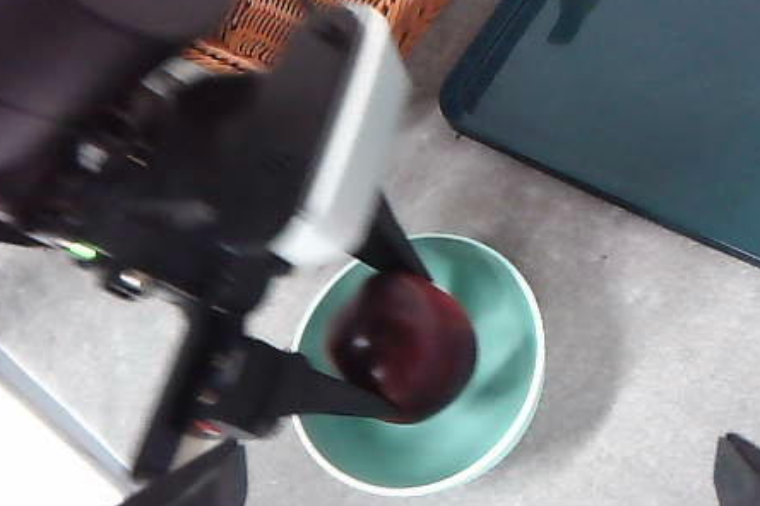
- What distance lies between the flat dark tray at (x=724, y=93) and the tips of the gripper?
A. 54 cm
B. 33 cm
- B. 33 cm
